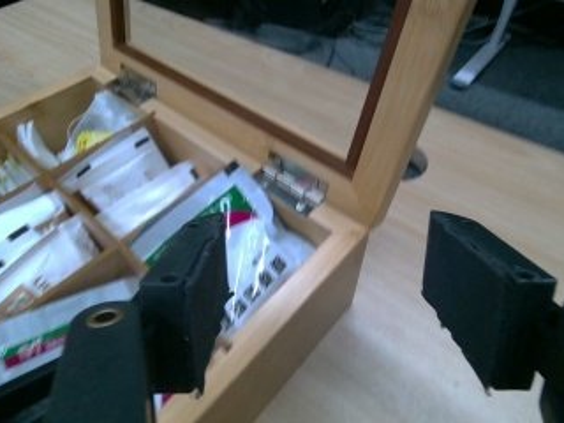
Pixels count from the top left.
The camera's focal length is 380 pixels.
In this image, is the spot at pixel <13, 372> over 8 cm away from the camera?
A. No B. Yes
B.

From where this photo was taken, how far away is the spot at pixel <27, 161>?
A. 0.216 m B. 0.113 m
A.

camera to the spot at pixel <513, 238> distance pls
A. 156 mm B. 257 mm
B.

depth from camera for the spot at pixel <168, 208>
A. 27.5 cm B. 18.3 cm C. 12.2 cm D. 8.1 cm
B.

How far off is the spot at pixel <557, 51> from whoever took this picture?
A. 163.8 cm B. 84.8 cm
A.

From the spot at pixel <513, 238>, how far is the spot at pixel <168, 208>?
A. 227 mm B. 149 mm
A.

